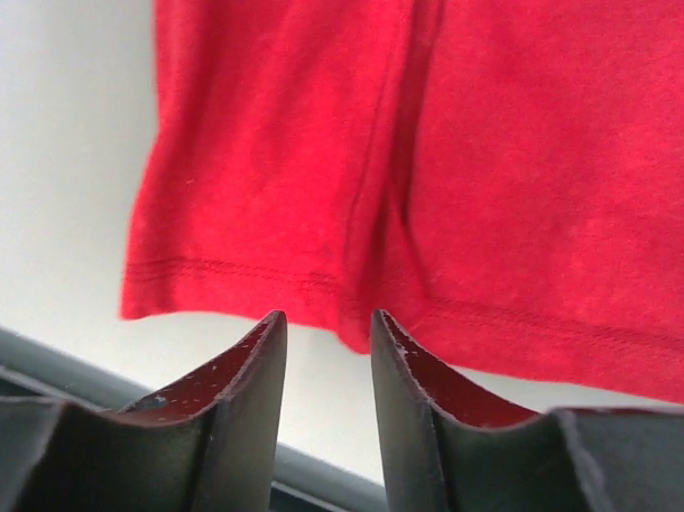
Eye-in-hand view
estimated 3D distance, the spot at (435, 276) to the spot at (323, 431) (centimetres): 9.3
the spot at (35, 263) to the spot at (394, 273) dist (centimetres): 16.8
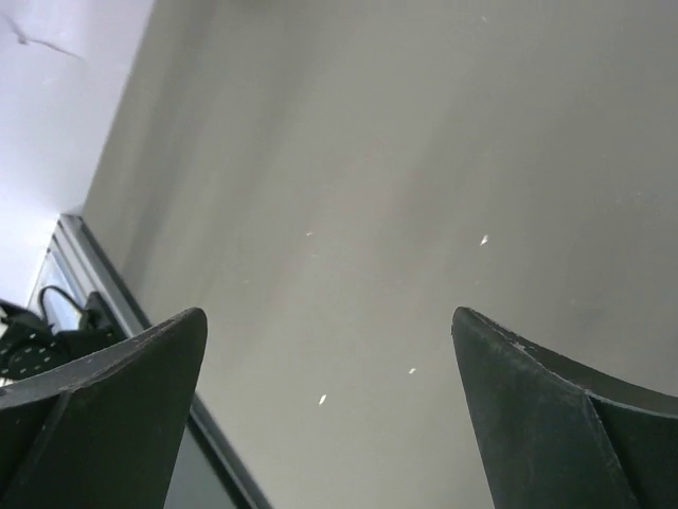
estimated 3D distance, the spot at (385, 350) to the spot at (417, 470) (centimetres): 8.7
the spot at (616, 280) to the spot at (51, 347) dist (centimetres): 56.0
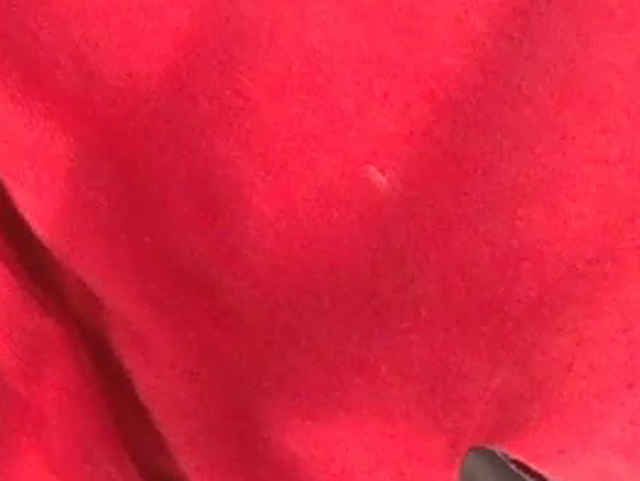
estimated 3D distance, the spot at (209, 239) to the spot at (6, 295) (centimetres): 3.0
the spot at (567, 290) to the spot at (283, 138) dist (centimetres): 4.7
